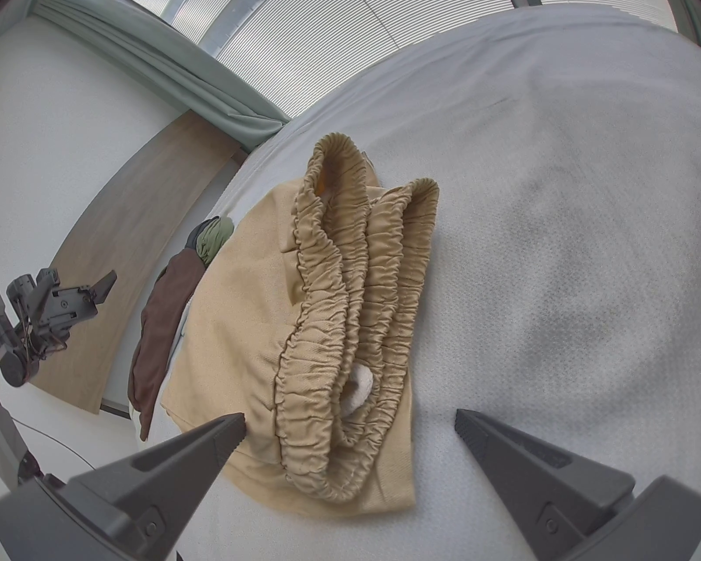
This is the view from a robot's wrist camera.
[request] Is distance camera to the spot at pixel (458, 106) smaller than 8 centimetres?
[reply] no
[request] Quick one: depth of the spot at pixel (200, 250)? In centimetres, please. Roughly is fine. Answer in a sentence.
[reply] From the lens, the spot at pixel (200, 250) is about 45 centimetres away.
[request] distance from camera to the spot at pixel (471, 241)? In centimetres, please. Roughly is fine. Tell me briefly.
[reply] The spot at pixel (471, 241) sits 10 centimetres from the camera.
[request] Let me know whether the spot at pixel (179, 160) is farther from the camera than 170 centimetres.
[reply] no
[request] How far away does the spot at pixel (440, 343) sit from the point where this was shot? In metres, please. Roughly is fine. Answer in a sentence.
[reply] The spot at pixel (440, 343) lies at roughly 0.09 metres from the camera.
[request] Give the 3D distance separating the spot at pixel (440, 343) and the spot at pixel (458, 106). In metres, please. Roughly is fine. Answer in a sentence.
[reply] The Euclidean distance from the spot at pixel (440, 343) to the spot at pixel (458, 106) measures 0.21 metres.
